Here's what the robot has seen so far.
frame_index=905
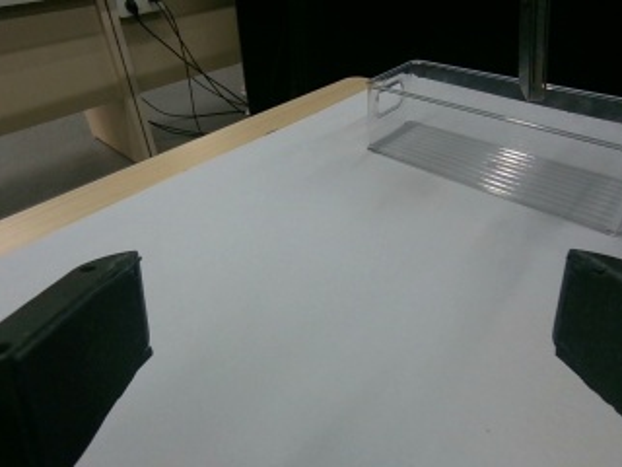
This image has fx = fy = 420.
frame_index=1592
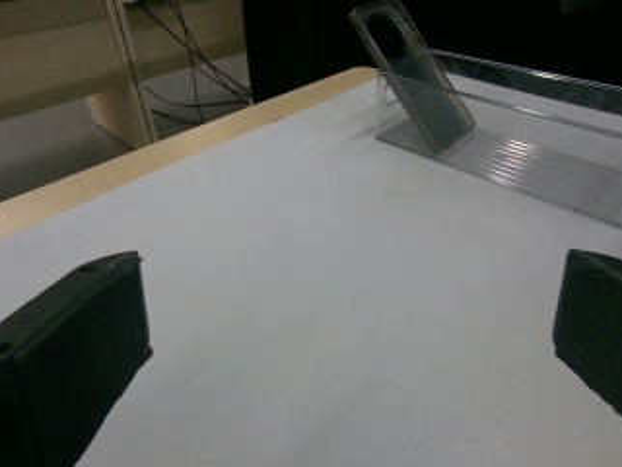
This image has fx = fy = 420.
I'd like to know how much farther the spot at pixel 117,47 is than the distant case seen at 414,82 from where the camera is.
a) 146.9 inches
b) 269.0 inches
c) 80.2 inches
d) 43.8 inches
d) 43.8 inches

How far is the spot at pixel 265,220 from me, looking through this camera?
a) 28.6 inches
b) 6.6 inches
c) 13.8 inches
c) 13.8 inches

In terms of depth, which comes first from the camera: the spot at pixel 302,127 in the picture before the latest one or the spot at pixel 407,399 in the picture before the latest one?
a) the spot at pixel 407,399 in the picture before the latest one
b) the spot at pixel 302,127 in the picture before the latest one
a) the spot at pixel 407,399 in the picture before the latest one

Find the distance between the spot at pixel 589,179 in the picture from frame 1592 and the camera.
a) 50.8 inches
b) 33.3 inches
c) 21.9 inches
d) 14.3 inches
d) 14.3 inches

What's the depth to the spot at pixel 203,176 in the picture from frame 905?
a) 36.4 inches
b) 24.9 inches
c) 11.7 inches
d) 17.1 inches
d) 17.1 inches

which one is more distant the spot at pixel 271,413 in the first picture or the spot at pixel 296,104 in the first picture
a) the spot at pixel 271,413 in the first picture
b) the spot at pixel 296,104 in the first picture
b) the spot at pixel 296,104 in the first picture

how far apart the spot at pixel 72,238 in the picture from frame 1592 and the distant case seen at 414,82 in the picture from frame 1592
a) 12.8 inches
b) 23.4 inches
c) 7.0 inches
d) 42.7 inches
a) 12.8 inches

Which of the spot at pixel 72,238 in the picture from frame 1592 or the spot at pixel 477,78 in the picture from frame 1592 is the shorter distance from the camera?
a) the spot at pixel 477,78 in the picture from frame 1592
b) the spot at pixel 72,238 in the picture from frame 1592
b) the spot at pixel 72,238 in the picture from frame 1592

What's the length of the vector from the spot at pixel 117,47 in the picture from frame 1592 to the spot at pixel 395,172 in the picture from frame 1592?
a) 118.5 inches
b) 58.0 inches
b) 58.0 inches

